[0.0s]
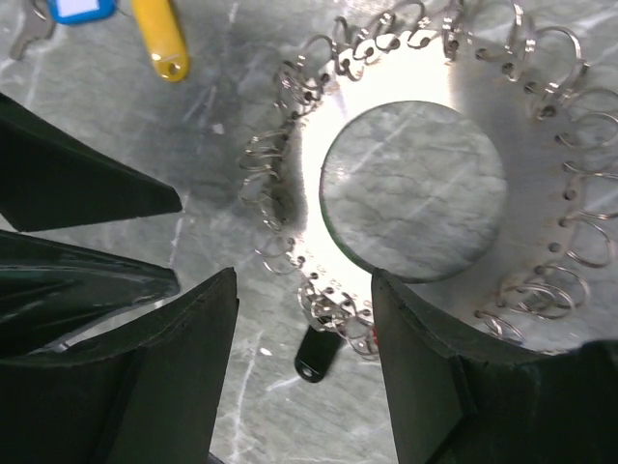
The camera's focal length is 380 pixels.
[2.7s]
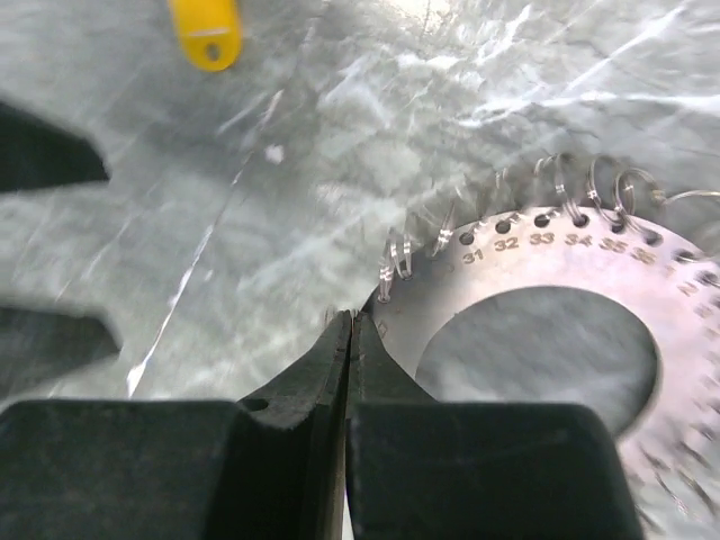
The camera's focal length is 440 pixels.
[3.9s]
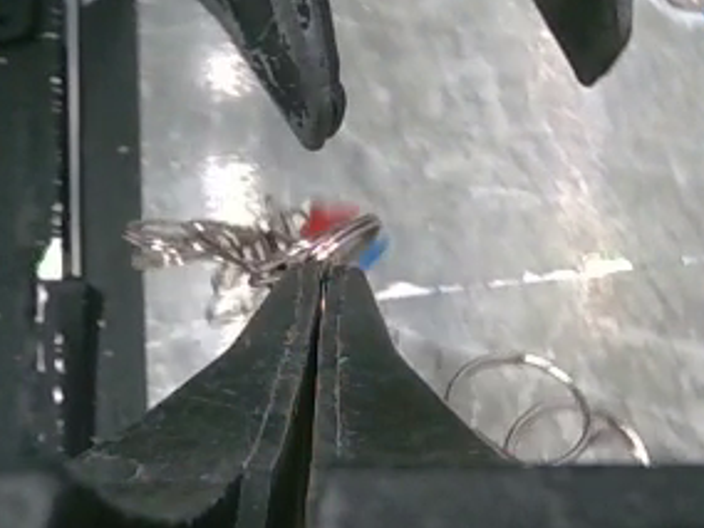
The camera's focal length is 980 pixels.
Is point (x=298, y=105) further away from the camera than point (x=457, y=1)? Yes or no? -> No.
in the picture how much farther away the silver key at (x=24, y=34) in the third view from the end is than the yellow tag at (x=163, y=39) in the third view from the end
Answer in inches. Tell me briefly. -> Close to 1.5 in.
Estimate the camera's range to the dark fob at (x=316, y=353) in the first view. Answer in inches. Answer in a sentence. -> Its depth is about 9.0 in.
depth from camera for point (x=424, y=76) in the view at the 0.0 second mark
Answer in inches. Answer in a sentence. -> The camera is 6.3 in from point (x=424, y=76) in the view at the 0.0 second mark.
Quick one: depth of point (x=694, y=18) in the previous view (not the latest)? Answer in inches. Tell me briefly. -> Looks like 4.8 in.
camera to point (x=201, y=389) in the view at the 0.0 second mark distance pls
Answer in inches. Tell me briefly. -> 4.0 in.
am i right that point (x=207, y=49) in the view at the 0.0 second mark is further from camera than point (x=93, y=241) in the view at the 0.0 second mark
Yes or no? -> No.
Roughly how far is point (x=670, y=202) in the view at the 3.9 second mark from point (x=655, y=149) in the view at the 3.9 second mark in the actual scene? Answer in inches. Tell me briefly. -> About 1.0 in, straight-line.
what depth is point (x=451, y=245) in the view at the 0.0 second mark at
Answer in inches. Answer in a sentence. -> Point (x=451, y=245) in the view at the 0.0 second mark sits about 7.1 in away.
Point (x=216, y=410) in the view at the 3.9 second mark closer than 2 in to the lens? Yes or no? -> No.
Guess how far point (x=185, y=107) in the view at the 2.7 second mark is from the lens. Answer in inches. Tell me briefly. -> Roughly 6.3 in from the viewpoint.
